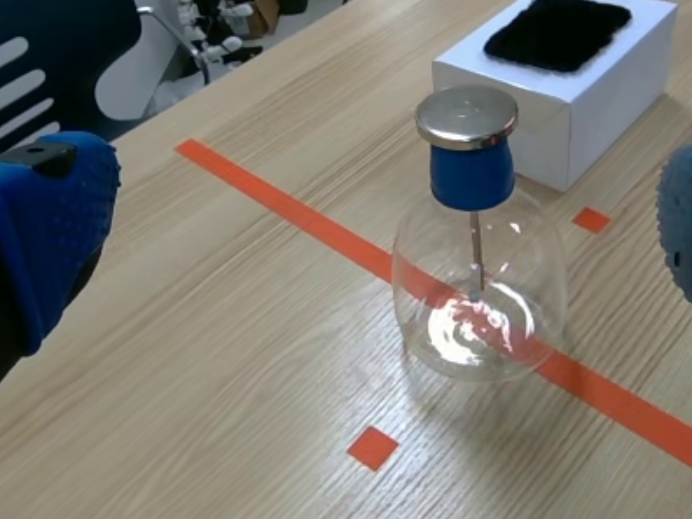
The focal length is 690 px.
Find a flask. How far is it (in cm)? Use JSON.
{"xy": [481, 294], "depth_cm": 33.9}
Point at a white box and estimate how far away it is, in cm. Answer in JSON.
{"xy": [574, 114], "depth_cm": 45.3}
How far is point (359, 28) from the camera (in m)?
0.744
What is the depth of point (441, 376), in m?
0.392
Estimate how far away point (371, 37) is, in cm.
72.5
